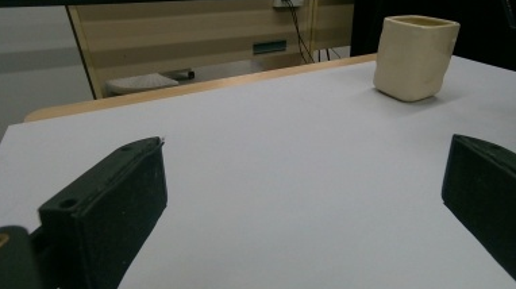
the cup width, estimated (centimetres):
10
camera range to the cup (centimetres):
39
